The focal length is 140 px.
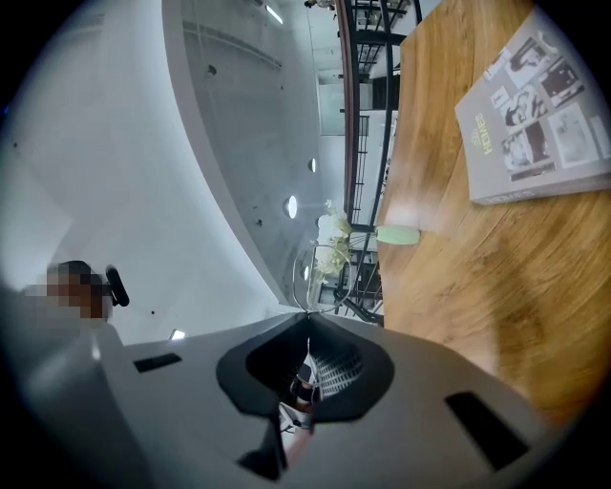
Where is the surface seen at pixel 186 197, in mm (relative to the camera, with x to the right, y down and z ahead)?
(-1298, -520, 1262)

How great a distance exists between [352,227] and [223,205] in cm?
123.5

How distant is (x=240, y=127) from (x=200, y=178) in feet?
8.929

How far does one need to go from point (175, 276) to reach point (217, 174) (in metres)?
2.155

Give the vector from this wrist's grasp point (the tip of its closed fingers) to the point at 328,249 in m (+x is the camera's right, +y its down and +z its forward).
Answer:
(0.058, -0.042, 0.227)

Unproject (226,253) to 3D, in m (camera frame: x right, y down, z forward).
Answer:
(-1.154, 0.120, 1.936)

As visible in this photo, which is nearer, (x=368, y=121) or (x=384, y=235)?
(x=384, y=235)

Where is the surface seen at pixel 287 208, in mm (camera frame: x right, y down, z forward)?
(-400, -775, 3003)

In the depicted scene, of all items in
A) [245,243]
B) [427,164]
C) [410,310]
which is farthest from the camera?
[245,243]

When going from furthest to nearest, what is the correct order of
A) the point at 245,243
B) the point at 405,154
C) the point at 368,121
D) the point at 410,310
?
the point at 368,121 → the point at 245,243 → the point at 405,154 → the point at 410,310

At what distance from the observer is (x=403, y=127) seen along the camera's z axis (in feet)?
1.330

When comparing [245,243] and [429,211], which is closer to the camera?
[429,211]

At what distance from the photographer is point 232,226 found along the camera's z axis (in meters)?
1.454

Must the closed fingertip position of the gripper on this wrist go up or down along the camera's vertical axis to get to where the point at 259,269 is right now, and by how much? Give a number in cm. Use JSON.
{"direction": "down", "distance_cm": 31.4}

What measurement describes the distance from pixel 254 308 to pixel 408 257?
3.126 meters

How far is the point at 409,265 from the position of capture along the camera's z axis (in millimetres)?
404

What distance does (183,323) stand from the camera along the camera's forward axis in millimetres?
2132

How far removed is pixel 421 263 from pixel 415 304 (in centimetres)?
11.5

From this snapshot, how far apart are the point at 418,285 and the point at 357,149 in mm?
789

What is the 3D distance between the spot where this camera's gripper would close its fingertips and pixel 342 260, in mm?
271

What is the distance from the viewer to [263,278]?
2.216 meters

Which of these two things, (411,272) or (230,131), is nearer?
(411,272)

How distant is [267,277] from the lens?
235.2 cm

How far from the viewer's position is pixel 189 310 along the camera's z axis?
230.2 cm

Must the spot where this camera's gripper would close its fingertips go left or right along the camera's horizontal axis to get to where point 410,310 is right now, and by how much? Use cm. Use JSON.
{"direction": "right", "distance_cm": 31.0}

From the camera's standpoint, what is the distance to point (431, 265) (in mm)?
285

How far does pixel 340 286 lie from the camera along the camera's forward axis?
1.973 meters
